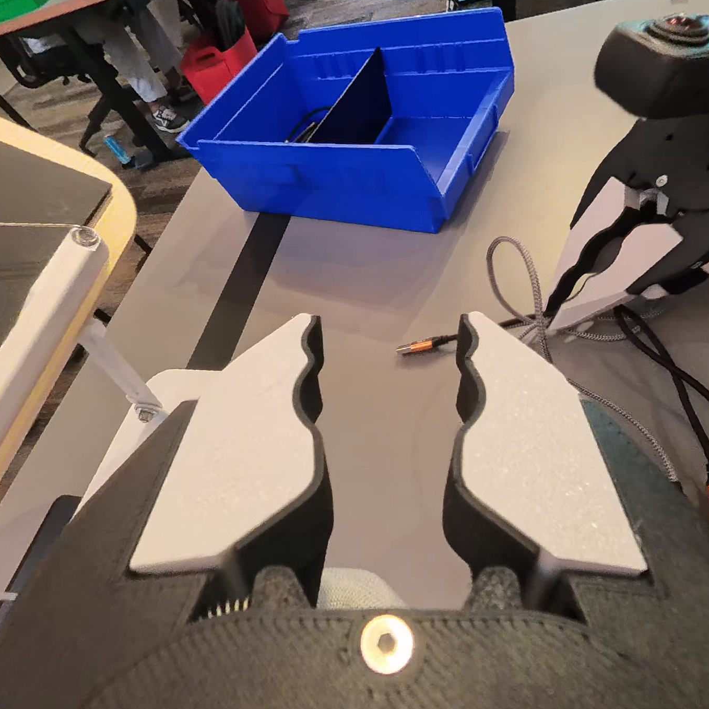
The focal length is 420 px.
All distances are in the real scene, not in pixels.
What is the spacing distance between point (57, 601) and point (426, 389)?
280mm

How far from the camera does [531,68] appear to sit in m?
0.500

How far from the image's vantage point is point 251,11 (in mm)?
2844

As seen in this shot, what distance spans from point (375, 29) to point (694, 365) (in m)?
0.464

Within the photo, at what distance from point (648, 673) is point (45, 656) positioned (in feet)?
0.233

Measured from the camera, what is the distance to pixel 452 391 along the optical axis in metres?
0.314

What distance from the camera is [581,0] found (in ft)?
6.324

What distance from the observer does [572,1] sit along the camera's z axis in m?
1.957

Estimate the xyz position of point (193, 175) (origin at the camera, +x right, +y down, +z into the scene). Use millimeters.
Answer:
(-794, -911, 2223)

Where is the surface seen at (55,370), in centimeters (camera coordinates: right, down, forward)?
(-15.1, 0.8, 23.1)

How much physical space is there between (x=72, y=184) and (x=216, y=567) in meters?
0.288

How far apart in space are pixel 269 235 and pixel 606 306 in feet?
1.196

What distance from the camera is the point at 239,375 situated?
0.331 ft

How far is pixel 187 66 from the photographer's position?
2378 mm

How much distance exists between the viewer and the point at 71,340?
0.239m

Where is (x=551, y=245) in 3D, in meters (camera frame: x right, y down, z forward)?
(0.175, -0.095, 0.353)

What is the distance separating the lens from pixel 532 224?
372 mm
